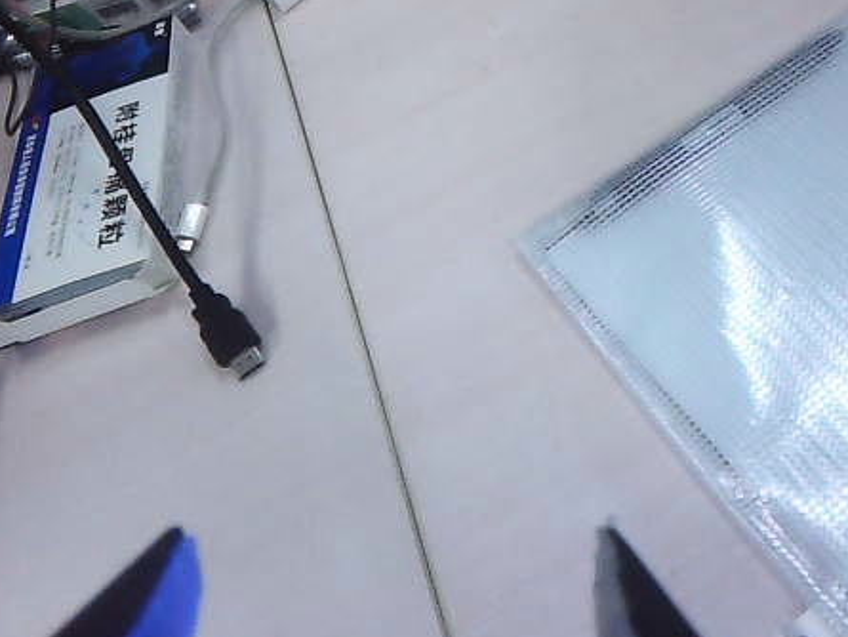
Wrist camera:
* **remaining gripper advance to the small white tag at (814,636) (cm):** 10.2
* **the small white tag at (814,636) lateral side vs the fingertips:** right
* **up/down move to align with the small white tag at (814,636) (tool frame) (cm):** down 15.8
